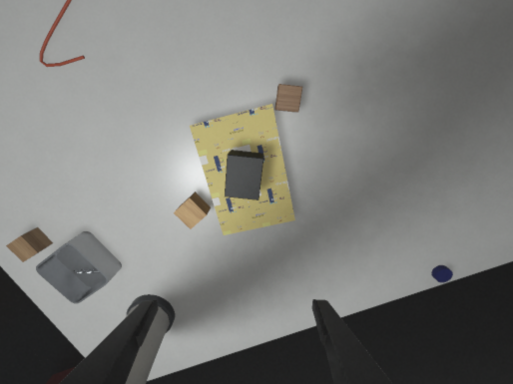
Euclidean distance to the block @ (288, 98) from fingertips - 31.3 centimeters
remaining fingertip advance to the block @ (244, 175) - 25.0 centimeters
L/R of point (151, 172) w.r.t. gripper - left
